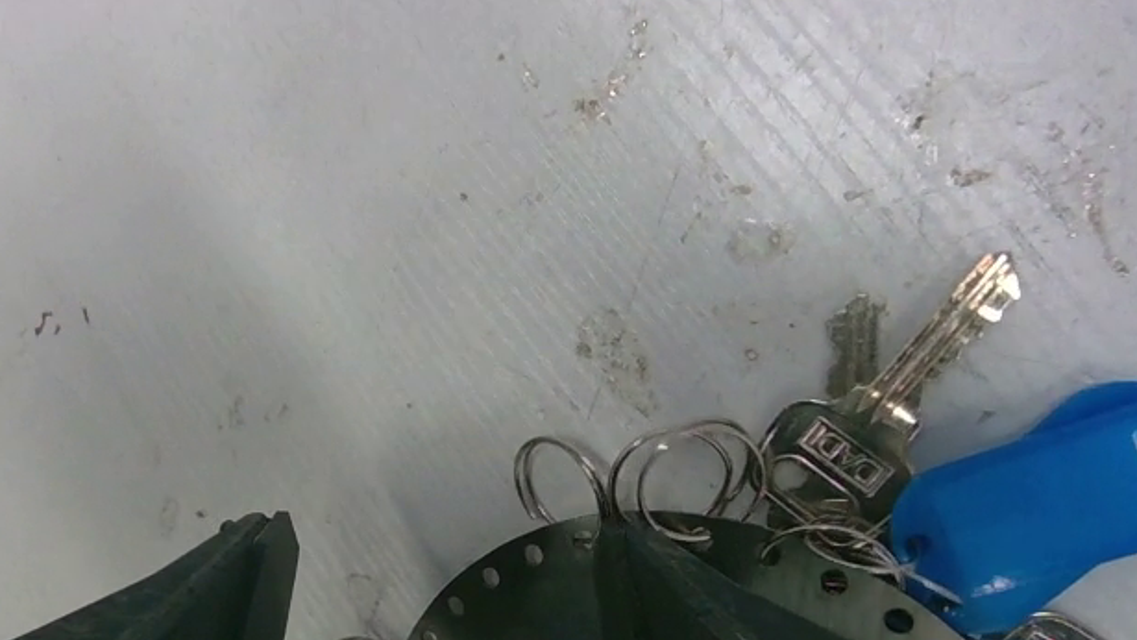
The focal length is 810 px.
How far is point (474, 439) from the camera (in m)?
0.17
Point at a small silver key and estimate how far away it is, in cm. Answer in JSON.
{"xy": [836, 444], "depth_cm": 13.9}
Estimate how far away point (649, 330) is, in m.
0.15
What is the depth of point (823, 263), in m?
0.14
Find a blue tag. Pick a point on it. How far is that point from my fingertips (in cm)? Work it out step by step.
Where the fingertips would meet: at (441, 532), depth ≈ 14.9 cm
Blue tag: at (1119, 481), depth ≈ 11.8 cm
Forward = object depth - fingertip depth = 11.8 - 14.9 = -3.1 cm
Right of the fingertips ≈ 10.1 cm
Down from the fingertips ≈ -1.1 cm
Straight-line distance = √(forward² + right² + down²) = √((-3.1)² + 10.1² + (-1.1)²) = 10.6 cm
